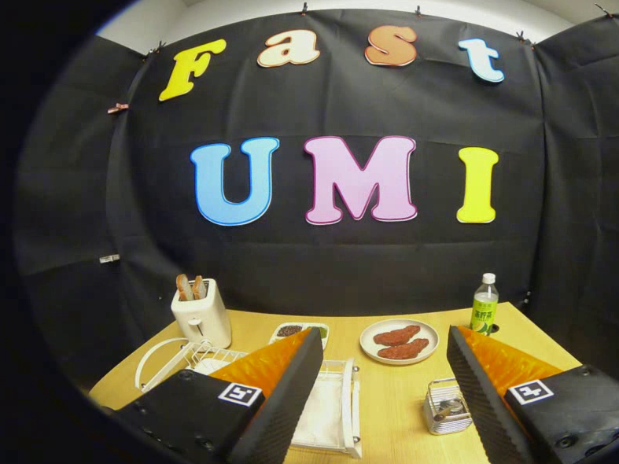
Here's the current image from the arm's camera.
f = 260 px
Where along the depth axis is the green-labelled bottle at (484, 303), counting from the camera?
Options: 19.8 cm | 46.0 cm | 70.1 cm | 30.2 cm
46.0 cm
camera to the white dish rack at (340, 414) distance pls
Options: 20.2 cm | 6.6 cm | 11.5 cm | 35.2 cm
35.2 cm
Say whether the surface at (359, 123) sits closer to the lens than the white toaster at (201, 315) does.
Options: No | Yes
No
